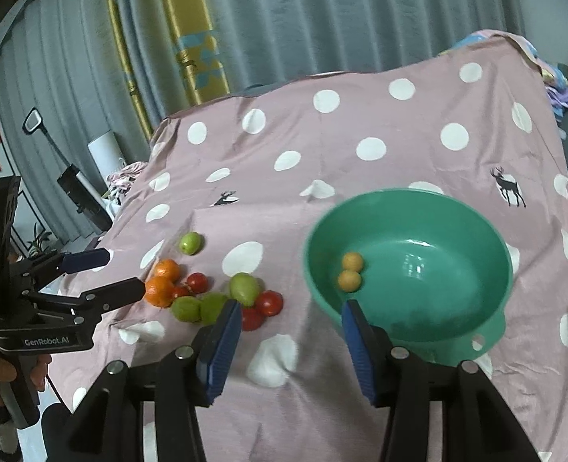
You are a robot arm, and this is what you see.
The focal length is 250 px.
**How far does point (481,300) sit from point (93,154) (centimetres)? Digits only.**
152.5

**Depth reading at point (411,204) (centimetres)? Digits only.**
27.3

**How far from the camera would you say point (340,157) is (centimetres)? Digits only.**
53.0

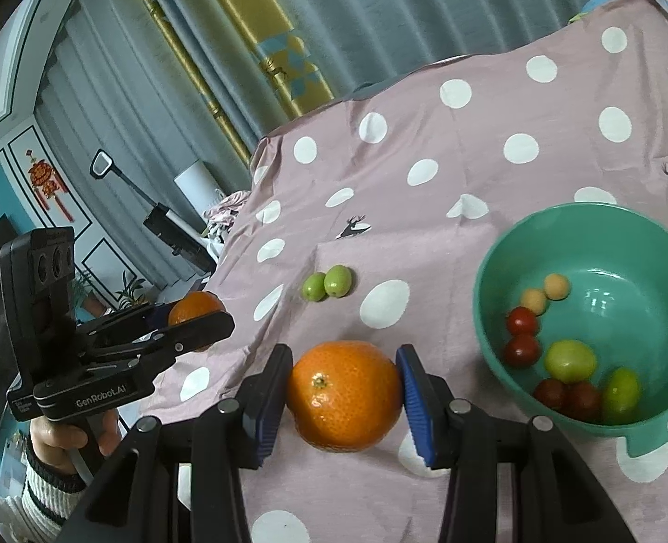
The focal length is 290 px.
**How far does point (237,70) sit from point (405,153) (centimetres)? Digits only.**
83.7

**Depth reading at point (581,302) (centimetres)? Digits only.**
19.3

**How far from the camera would you say point (434,403) is (centimetres)? Digits only.**
7.7

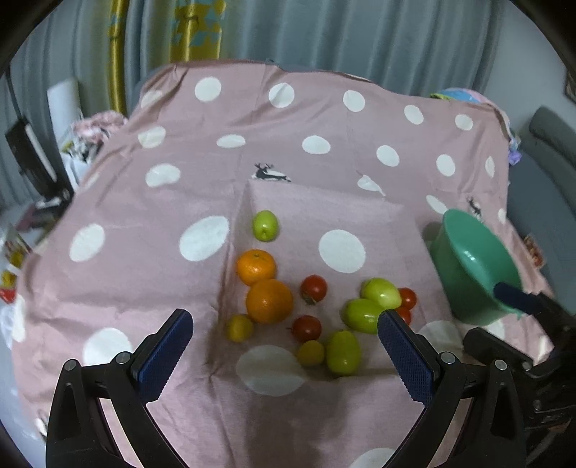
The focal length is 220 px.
**How far does point (280,312) sit from point (257,193) (centimetres)? Digits only.**
19.0

**Depth reading at point (257,193) (centimetres)? Digits only.**
32.3

**How far from the camera would you say point (267,168) is (centimetres)? Digits only.**
41.1

